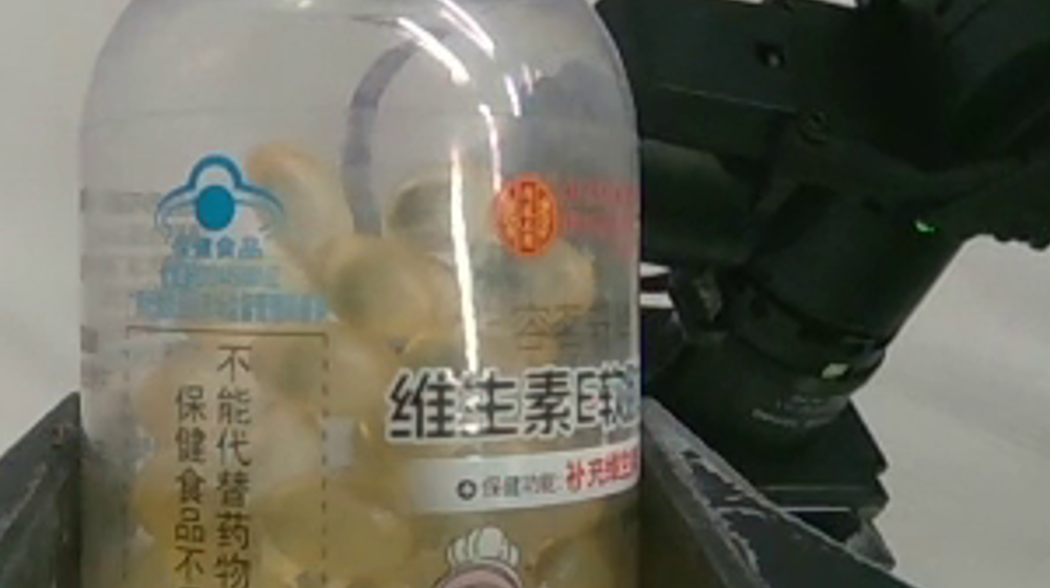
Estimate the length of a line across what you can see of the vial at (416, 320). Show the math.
Actual span ~ 4.8 cm
Opposite edges: (85, 320), (635, 320)
Span in the image = 635 - 85 = 550 px
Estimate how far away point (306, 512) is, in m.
0.11
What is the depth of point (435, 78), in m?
0.11
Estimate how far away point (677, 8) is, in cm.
33.2
